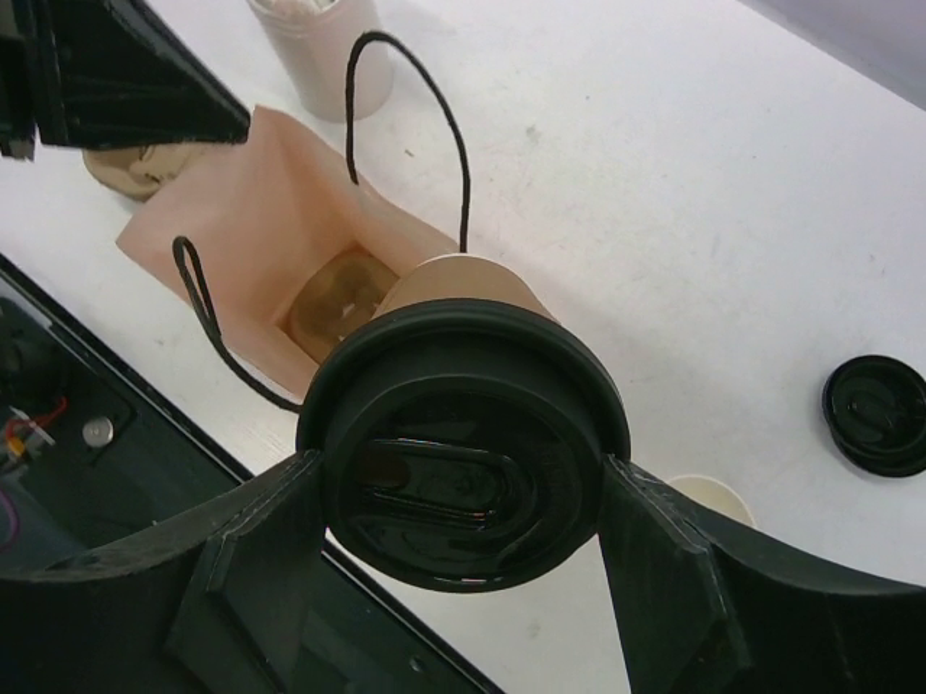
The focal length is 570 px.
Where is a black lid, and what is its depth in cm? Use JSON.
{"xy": [873, 396], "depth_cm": 50.2}
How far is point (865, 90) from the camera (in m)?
0.58
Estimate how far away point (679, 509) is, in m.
0.09
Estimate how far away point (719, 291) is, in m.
0.55
